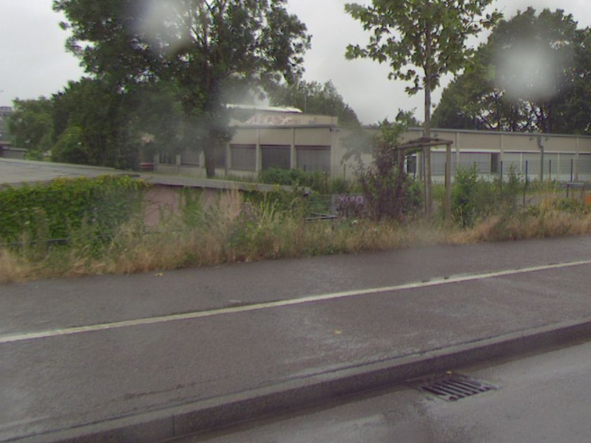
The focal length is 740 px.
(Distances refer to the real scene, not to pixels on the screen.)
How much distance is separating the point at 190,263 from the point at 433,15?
5.32 m

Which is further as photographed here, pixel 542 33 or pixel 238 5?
pixel 542 33

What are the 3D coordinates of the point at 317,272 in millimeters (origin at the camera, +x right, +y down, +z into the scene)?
(266, 542, 8405)

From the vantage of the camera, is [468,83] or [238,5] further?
[468,83]

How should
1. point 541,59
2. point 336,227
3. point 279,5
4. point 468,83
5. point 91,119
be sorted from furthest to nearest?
1. point 468,83
2. point 541,59
3. point 279,5
4. point 91,119
5. point 336,227

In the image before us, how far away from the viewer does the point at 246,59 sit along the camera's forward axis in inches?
1528

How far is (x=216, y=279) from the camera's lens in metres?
7.95

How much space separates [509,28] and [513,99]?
6974mm

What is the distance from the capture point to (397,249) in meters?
10.2

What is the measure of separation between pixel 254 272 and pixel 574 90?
216 feet

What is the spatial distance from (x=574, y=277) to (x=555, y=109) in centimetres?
6610

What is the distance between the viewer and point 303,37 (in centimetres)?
3667

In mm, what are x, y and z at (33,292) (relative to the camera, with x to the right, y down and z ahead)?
(-2352, 605, 7285)

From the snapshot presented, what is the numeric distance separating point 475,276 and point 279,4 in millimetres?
31735

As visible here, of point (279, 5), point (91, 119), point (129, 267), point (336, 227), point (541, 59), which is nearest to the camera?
point (129, 267)

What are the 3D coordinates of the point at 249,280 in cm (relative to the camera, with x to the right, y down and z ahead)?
(-46, 58, 799)

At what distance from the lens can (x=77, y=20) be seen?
32779 millimetres

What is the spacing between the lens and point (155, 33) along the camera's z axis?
111 ft

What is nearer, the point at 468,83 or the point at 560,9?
the point at 560,9

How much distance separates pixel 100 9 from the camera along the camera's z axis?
3056cm

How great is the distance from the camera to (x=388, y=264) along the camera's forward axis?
9000 mm

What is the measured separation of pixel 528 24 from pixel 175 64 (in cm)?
4744

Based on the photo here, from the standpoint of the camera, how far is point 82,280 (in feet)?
25.8
